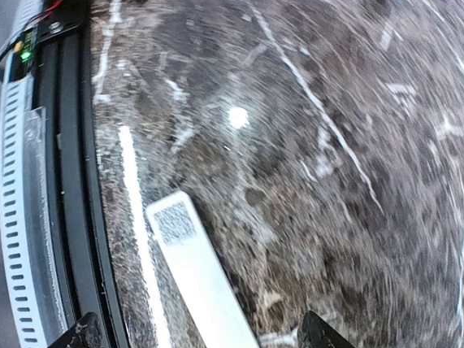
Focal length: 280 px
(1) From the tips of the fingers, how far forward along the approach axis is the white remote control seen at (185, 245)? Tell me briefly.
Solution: 0.101 m along the approach axis.
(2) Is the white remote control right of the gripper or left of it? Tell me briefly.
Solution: From what I can see, left.
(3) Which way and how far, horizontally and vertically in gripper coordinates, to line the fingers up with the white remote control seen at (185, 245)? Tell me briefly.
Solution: Move 0.010 m left and 0.038 m down.
